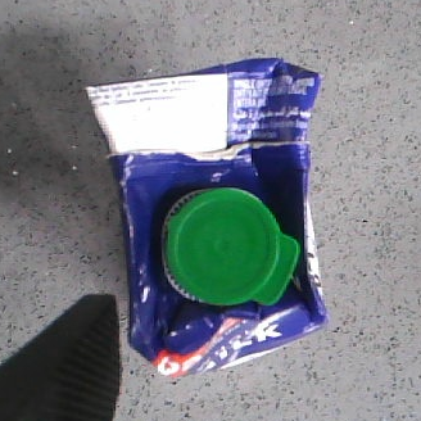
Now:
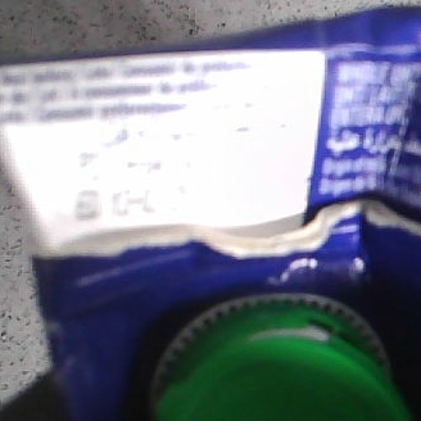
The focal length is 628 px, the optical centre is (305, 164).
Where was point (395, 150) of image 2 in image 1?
[263, 118]
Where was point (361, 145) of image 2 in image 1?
[247, 116]
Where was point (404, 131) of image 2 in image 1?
[265, 109]
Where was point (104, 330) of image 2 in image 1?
[128, 192]
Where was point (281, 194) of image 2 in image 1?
[210, 134]
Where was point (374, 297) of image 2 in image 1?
[255, 189]
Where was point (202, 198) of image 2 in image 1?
[173, 133]
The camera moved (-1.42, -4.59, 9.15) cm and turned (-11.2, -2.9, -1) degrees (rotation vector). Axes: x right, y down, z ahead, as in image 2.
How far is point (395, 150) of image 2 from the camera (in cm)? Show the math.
In image 1: (263, 118)
Lens distortion: small
With the camera's turn undone = (263, 118) rotated by (11.2, 2.9, 1) degrees = (296, -9)
Parallax in y = -9 − 150 = -159 px
Pixels from centre = -9 − 164 = -173 px
Depth = (focal length × move down − pixels from centre × move ahead) ÷ parallax = (628 × (-4.59) − (-173) × 9.15) ÷ (-159) = (-2882.52 − (-1582.95)) ÷ (-159) = -1299.57 ÷ (-159) = 8.2 cm
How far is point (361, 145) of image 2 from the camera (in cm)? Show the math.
In image 1: (247, 116)
Lens distortion: small
With the camera's turn undone = (247, 116) rotated by (11.2, 2.9, 1) degrees = (280, -11)
Parallax in y = -11 − 145 = -156 px
Pixels from centre = -11 − 164 = -175 px
Depth = (focal length × move down − pixels from centre × move ahead) ÷ parallax = (628 × (-4.59) − (-175) × 9.15) ÷ (-156) = (-2882.52 − (-1601.25)) ÷ (-156) = -1281.27 ÷ (-156) = 8.2 cm
